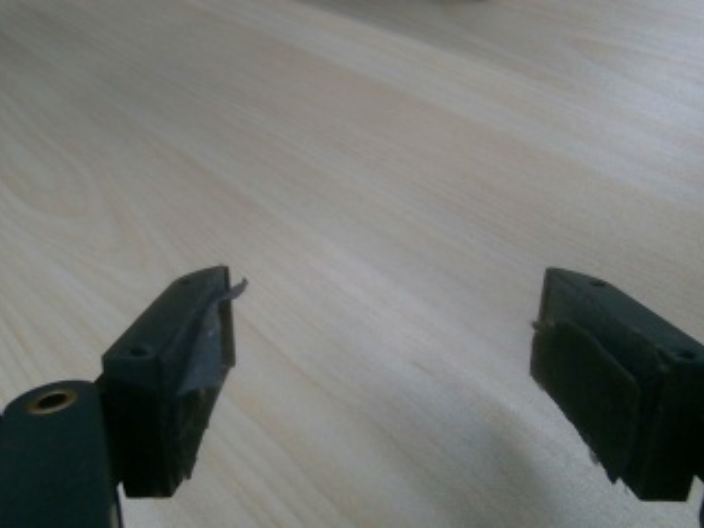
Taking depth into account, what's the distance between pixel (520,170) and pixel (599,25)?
Looks like 3.7 in.
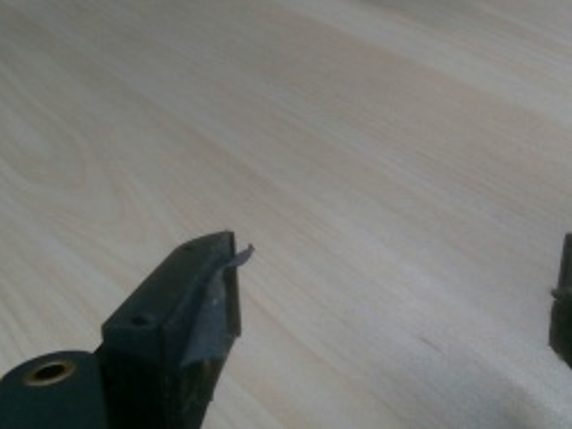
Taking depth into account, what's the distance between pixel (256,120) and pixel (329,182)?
Looks like 1.9 in.
